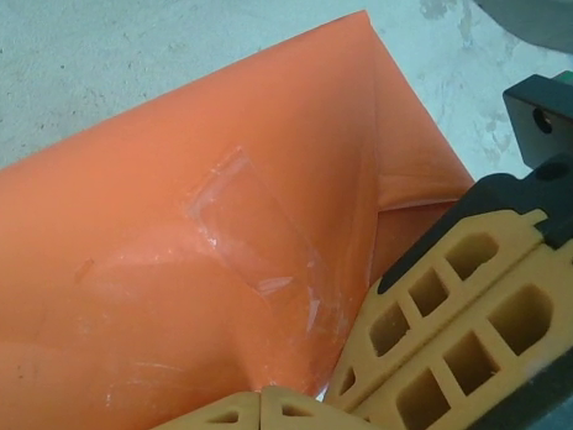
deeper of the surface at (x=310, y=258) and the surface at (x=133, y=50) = the surface at (x=133, y=50)
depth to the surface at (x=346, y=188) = 11.3 centimeters
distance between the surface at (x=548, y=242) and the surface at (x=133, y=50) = 22.7 centimeters
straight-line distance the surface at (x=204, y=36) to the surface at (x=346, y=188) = 20.3 centimeters
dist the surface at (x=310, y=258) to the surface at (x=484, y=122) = 39.5 centimeters
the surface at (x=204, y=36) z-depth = 28.0 centimeters
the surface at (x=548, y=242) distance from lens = 8.8 centimeters
